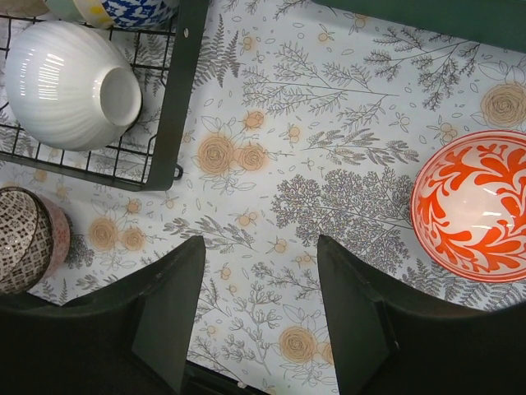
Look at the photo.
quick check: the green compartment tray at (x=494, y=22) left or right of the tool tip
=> right
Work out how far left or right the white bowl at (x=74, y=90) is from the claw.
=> left 0.155 m
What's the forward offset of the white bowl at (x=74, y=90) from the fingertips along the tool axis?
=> 0.157 m
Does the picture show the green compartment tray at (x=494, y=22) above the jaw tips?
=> yes
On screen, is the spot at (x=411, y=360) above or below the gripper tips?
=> below
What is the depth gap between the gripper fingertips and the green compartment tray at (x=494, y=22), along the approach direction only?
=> 0.184 m
